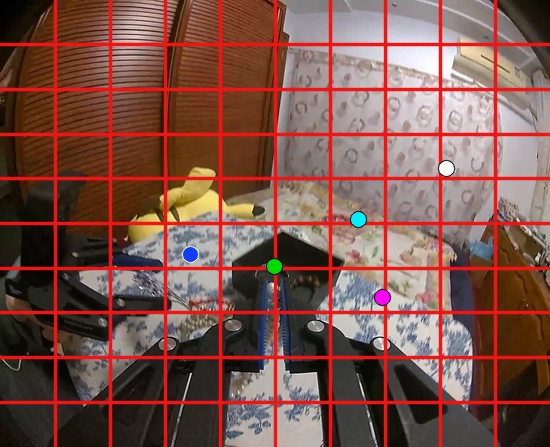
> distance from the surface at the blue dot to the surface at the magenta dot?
372 millimeters
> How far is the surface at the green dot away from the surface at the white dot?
2003 millimeters
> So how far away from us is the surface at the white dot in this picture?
1410 millimeters
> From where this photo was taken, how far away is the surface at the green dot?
380 millimeters
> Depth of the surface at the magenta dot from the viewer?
334 millimeters
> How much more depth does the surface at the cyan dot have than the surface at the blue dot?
870 millimeters
